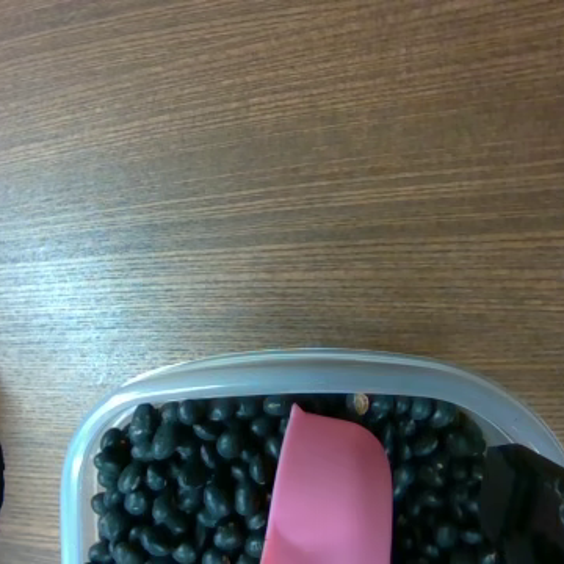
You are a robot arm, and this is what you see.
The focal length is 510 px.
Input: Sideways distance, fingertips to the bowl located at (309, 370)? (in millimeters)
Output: right by 18 mm
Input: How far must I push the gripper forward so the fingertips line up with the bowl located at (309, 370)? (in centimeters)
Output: about 5.6 cm
